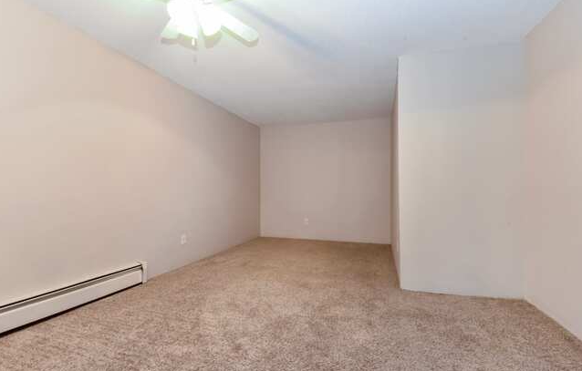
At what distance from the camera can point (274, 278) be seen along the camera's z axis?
2.60 metres

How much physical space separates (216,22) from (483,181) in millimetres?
2492

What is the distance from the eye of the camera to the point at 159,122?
8.75ft

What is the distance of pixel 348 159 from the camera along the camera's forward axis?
14.7 ft

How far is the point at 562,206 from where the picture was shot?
1.65 meters

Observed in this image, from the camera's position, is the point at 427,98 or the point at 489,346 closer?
the point at 489,346

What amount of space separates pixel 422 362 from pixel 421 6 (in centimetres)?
225

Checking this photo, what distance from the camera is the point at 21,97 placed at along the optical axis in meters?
1.64

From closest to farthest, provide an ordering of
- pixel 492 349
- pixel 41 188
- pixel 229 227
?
pixel 492 349
pixel 41 188
pixel 229 227

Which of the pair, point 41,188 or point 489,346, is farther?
point 41,188

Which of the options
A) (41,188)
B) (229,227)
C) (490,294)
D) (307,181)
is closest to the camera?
(41,188)

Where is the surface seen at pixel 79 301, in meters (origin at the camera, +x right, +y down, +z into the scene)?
(-1.68, 0.92, 1.91)

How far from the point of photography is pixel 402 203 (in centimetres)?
233

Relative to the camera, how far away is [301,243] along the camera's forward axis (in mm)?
4305

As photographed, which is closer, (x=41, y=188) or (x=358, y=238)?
(x=41, y=188)

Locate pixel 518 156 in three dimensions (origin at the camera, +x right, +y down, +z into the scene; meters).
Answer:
(1.97, -0.25, 2.07)

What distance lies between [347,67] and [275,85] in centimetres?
89

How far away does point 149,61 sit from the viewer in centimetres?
241

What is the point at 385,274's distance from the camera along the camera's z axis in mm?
2710

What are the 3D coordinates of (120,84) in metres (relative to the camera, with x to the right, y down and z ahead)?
(-1.60, -0.95, 2.26)

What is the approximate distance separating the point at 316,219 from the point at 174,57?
341 cm

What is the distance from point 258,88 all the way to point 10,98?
2.16m

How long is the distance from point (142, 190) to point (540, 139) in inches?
140
